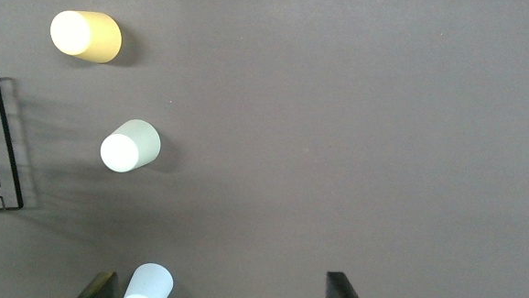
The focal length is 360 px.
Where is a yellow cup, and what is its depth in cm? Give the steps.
Position in the image: (86, 35)
Edges: (50, 25), (121, 43)
Size in the image = √((121 − 50)² + (43 − 25)²) = 73 px
Actual size ≈ 10.2 cm
Depth = focal length × actual size ÷ size in the image = 360 × 10.2 ÷ 73 = 50.3 cm
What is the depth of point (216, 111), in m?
0.573
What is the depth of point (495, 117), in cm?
54.9
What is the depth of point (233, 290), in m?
0.653
